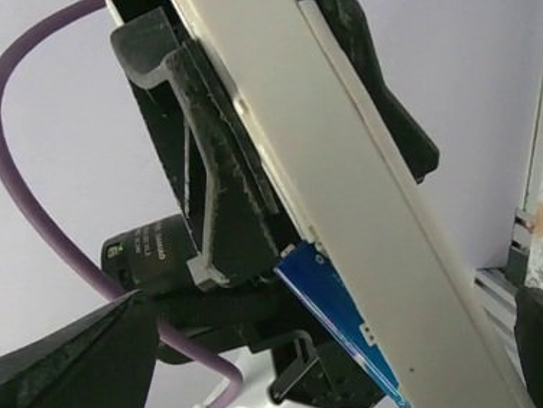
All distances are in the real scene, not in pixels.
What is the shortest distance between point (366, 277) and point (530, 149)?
0.679 metres

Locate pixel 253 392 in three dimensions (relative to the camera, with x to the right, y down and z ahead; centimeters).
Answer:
(-0.9, 10.3, 34.0)

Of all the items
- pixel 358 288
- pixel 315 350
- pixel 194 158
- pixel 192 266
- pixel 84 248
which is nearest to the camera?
pixel 358 288

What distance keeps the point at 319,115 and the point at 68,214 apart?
60.2 centimetres

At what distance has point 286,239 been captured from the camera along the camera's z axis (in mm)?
177

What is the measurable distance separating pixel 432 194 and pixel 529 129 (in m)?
0.142

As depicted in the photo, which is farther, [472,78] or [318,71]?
[472,78]

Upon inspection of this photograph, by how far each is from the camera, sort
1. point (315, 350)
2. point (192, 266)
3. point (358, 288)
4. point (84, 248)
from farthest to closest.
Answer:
point (84, 248), point (315, 350), point (192, 266), point (358, 288)

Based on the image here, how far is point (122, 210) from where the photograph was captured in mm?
683

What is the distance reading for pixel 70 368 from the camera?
10.4 centimetres

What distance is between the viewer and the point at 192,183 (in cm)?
17.7

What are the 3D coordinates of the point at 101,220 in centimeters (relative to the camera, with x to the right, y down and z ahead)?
(-17.7, 1.8, 68.2)

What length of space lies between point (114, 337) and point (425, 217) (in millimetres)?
64

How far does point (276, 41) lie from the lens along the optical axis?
11.6 cm

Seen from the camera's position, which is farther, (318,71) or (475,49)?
(475,49)

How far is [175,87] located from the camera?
0.122 meters

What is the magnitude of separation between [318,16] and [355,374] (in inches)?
8.86

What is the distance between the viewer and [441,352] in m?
0.113

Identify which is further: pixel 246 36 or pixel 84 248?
pixel 84 248

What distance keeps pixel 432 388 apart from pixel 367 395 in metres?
0.218

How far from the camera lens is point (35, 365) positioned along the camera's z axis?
100mm

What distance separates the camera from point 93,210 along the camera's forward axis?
67.8 centimetres

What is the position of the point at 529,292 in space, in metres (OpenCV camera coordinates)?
(0.058, 0.020, 0.136)
